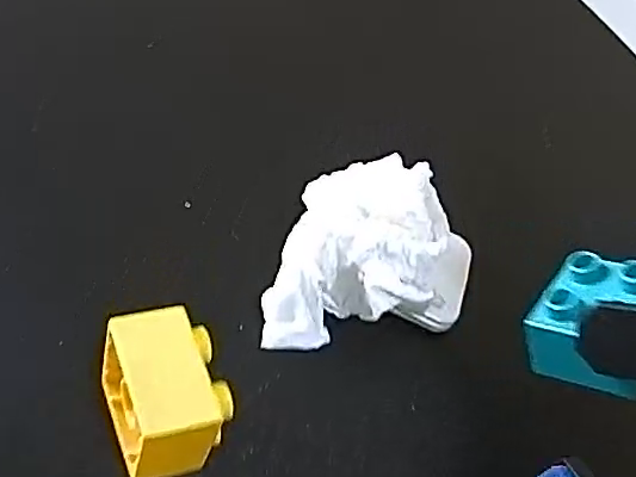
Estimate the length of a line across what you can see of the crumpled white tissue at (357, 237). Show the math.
Real size: about 4.5 cm
Opposite edges: (347, 167), (369, 321)
Apparent size = sqrt((369 - 347)^2 + (321 - 167)^2) = 156 px
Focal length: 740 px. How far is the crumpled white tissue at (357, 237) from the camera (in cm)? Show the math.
Distance from the camera = focal length * real size / apparent size = 740 * 4.5 / 156 = 21.3 cm
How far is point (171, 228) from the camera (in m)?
0.233
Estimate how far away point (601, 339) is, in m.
0.161
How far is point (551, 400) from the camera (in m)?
0.222
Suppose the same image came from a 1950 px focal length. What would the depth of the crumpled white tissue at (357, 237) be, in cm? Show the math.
Distance from the camera = focal length * real size / apparent size = 1950 * 4.5 / 156 = 56.2 cm
